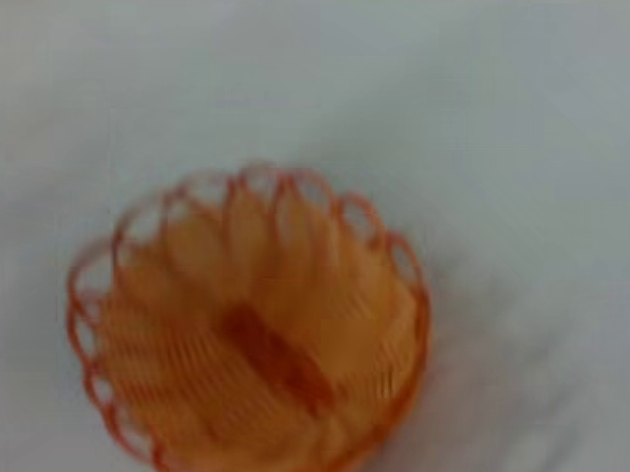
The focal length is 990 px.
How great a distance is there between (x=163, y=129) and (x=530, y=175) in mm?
222

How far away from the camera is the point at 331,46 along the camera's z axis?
53.3 cm

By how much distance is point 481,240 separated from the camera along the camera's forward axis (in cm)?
40.0

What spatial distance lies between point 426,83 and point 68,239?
0.657ft

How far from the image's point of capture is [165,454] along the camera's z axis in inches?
14.33

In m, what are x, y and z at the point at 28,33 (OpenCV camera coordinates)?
(-0.194, -0.137, 0.694)

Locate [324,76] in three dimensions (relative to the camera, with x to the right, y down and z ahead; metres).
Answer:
(0.005, -0.082, 0.519)

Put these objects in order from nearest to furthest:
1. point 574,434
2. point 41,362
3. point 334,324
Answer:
point 574,434 → point 334,324 → point 41,362

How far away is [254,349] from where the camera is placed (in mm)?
410

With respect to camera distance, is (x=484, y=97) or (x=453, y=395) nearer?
(x=453, y=395)

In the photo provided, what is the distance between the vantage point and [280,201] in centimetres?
44.2

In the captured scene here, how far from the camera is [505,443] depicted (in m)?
0.34

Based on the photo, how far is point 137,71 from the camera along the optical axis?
1.972 feet

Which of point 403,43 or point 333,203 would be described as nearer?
point 333,203

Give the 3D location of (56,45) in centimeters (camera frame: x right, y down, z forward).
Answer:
(-16.8, -12.4, 66.5)

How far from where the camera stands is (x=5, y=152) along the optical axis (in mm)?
603

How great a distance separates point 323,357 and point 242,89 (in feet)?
0.66

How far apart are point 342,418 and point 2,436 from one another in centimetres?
17.0

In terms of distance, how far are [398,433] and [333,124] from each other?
0.18 metres

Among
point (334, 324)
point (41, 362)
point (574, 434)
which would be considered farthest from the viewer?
point (41, 362)

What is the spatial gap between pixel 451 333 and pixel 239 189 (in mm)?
135

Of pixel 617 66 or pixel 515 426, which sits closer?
pixel 515 426

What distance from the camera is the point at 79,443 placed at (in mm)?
421
